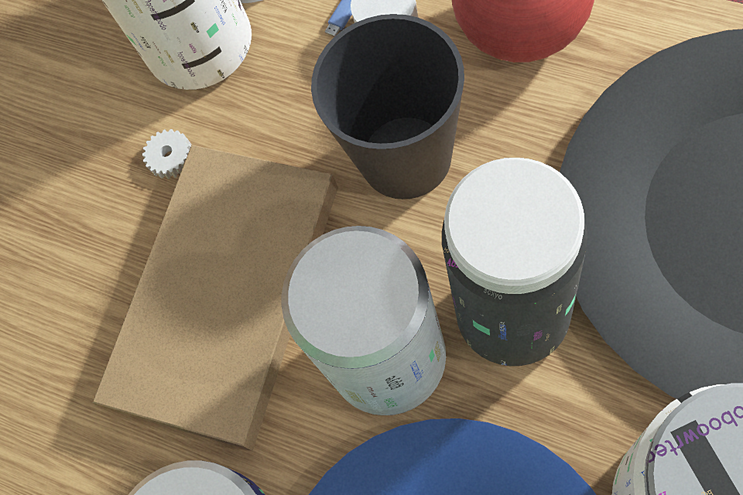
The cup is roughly 7.7 cm across.
